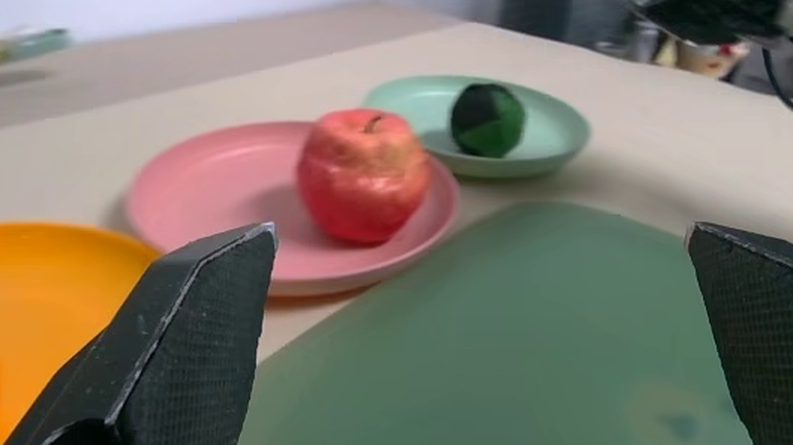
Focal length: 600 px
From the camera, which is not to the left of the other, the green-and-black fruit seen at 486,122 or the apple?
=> the green-and-black fruit
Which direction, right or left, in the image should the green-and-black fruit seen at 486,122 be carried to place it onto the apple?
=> left
